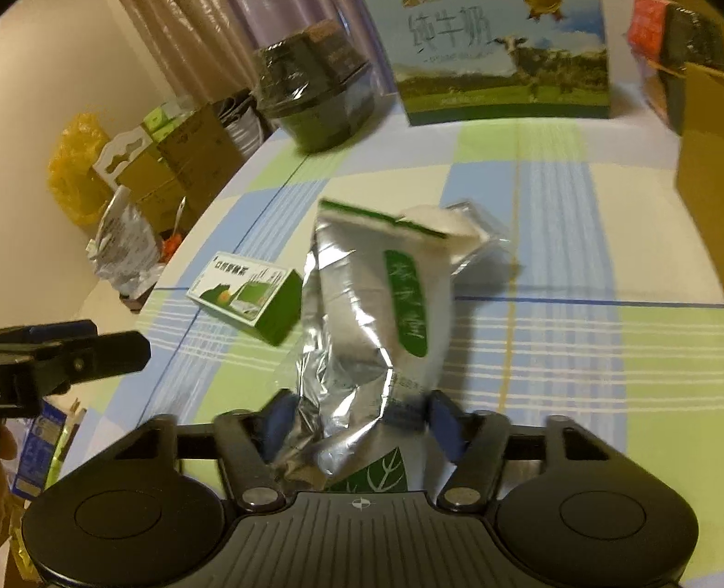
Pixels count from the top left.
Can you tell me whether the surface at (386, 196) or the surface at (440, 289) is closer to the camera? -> The surface at (440, 289).
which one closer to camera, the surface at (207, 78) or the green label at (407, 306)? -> The green label at (407, 306).
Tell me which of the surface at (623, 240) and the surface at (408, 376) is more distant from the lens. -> The surface at (623, 240).
